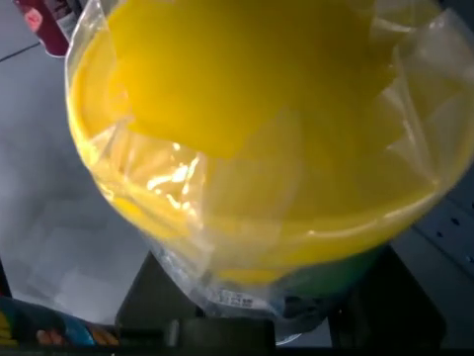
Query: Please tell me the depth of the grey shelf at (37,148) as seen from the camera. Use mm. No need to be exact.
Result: 317
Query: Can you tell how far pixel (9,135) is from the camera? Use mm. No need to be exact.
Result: 329
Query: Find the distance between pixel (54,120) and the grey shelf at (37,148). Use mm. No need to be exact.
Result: 39
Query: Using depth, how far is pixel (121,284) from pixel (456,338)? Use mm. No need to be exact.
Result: 231
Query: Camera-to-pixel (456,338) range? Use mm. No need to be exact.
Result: 207
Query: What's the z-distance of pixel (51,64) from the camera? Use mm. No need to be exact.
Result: 388
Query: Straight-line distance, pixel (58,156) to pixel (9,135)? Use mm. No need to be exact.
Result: 69
